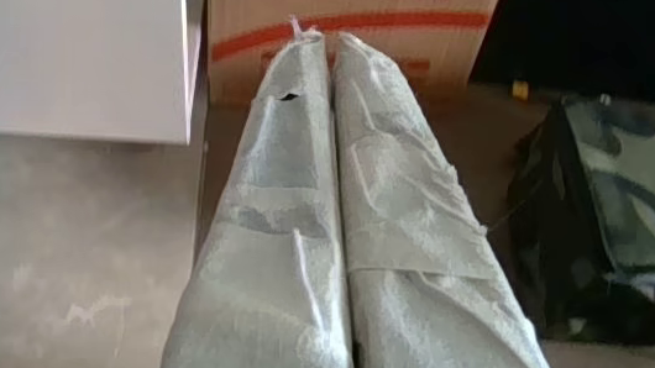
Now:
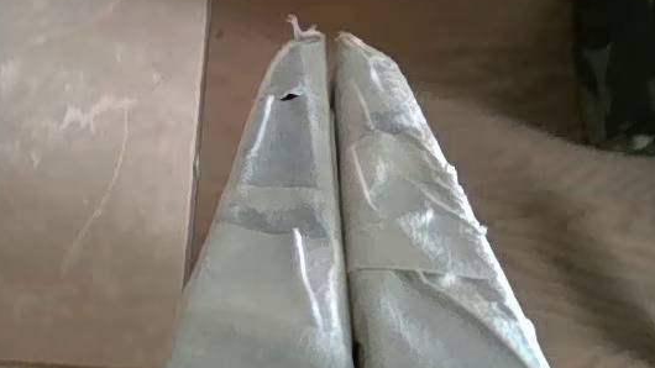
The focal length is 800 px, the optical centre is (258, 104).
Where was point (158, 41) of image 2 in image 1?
[153, 250]
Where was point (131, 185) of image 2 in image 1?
out of view
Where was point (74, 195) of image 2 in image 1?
out of view
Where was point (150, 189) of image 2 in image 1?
out of view
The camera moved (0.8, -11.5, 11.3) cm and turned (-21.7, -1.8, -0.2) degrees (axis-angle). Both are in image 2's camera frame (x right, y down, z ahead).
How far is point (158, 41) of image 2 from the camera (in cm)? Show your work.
In image 1: (153, 250)
Lens distortion: small
With the camera's turn undone = (153, 250) rotated by (21.7, 1.8, 0.2) degrees = (178, -57)
Disparity in y = -57 - 41 = -98 px
Pixels from centre = -57 - 104 = -161 px
Depth = (focal length · move down - pixels from centre · move ahead) / disparity = (800 · (-11.5) - (-161) · 11.3) / (-98) = (-9200 - (-1819.3)) / (-98) = -7380.7 / (-98) = 75.3 cm
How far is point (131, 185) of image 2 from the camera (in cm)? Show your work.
In image 1: out of view, so can't triangulate
Depth by eye ≈ 70.9 cm
